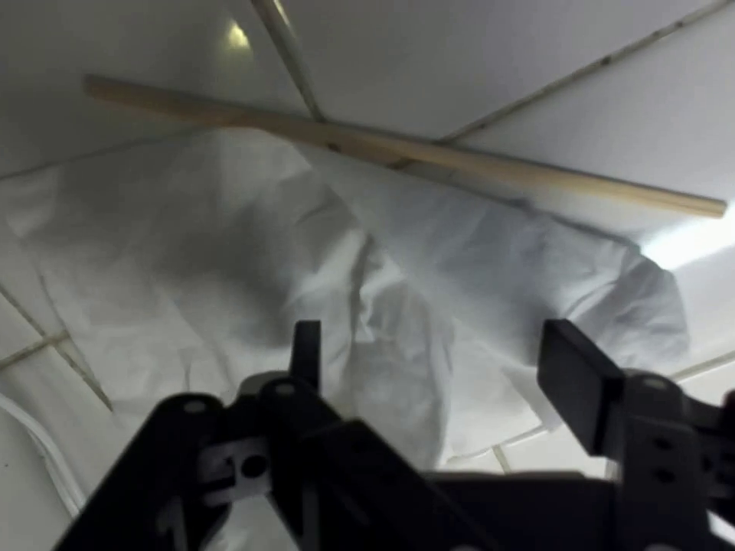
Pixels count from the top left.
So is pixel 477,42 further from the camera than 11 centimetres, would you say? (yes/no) Yes.
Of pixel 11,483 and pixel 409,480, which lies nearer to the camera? Pixel 409,480.
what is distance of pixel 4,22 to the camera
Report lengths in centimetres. 13.4 centimetres.
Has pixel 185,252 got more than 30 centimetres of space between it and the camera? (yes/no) No.
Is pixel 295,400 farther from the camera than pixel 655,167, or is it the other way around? Pixel 655,167.
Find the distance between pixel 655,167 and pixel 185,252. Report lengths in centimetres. 13.7 centimetres.
